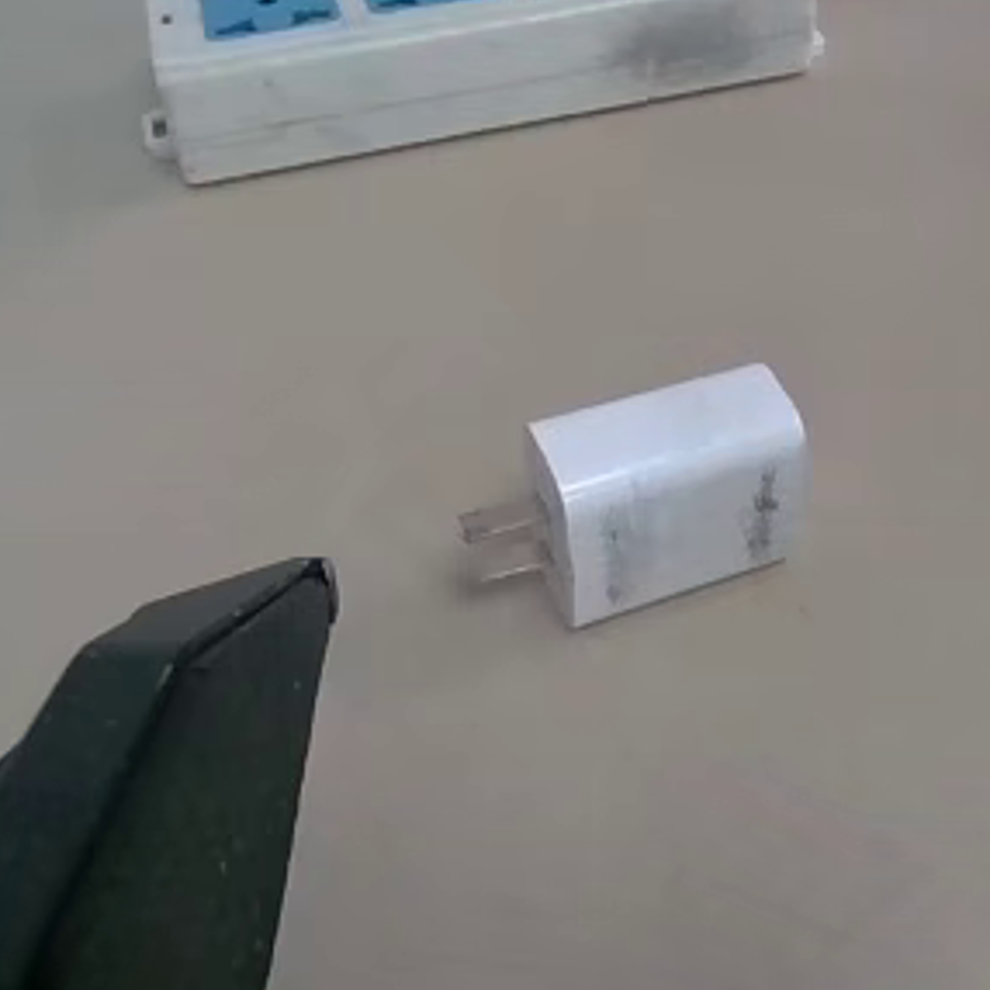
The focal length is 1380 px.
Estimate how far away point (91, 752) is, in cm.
6.8
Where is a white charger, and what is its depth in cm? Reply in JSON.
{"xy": [673, 486], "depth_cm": 23.5}
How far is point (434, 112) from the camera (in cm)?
36.2
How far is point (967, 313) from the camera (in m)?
0.318
